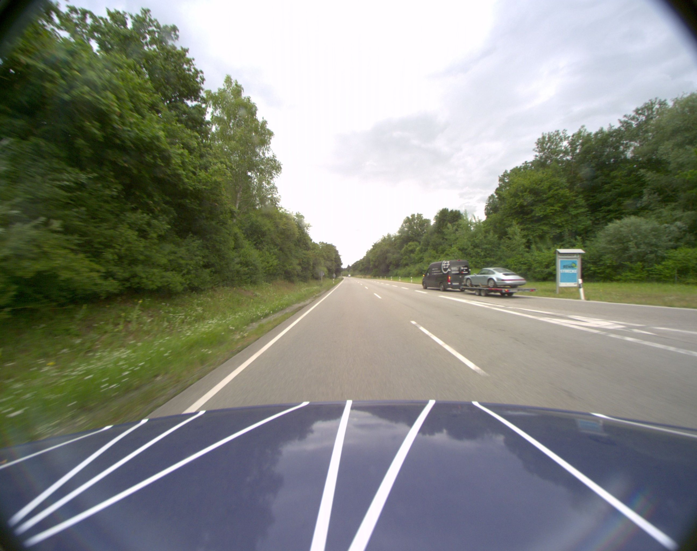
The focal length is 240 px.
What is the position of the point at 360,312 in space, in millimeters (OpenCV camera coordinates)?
(453, 1494, 10811)

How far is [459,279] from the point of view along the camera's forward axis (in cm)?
1802

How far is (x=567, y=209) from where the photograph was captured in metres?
34.7

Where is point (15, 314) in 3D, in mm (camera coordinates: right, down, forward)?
(-6957, 745, 5092)

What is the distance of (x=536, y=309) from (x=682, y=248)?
89.2 feet

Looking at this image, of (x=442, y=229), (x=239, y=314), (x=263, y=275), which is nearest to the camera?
(x=239, y=314)

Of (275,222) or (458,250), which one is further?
(458,250)

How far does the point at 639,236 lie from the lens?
22545 mm

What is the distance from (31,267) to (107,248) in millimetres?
2312

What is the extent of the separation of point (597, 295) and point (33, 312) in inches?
985

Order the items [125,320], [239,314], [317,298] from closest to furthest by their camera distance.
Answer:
[125,320] < [239,314] < [317,298]

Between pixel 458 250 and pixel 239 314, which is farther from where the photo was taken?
pixel 458 250

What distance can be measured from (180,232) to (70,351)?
329 inches

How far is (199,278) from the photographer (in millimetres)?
11479

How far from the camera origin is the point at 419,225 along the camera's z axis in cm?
7755

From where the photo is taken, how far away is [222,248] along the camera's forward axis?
1299 centimetres

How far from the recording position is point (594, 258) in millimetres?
25812

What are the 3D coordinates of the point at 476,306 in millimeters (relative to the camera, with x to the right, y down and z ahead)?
(5856, 1309, 11318)

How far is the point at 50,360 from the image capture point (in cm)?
490

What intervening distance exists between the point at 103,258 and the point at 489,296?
56.3 feet

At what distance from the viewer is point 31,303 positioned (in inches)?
224

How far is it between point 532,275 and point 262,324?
13.7 metres
